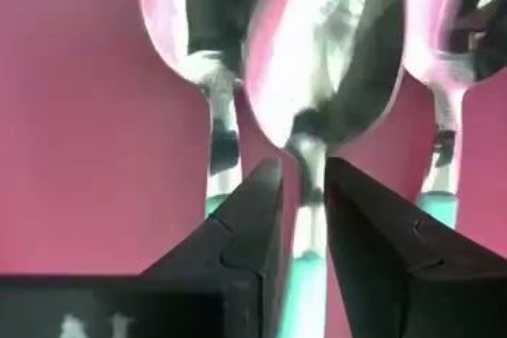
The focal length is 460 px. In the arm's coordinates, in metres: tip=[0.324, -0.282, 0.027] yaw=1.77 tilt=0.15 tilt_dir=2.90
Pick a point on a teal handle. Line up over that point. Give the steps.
Teal handle: pixel (437, 202)
Where the gripper would land: (313, 181)
Error right in the image ~ 0.034 m
Error up in the image ~ -0.009 m
Image right, in the arm's axes = (cos(yaw), sin(yaw)) = (cos(1.77), sin(1.77)) = (-0.198, 0.980)
Image up, in the arm's axes = (-sin(yaw), cos(yaw)) = (-0.980, -0.198)
Move = error right * image right + error up * image up = 0.034 * (-0.198, 0.980) + (-0.009) * (-0.980, -0.198) = (0.002, 0.035) m
Target = tip + move = (0.324, -0.282) + (0.002, 0.035) = (0.326, -0.247) m
Length of the move = sqrt(0.002**2 + 0.035**2) = 0.035 m
Lined up before the move (within 0.02 m)? 0.035 >= 0.02, so no
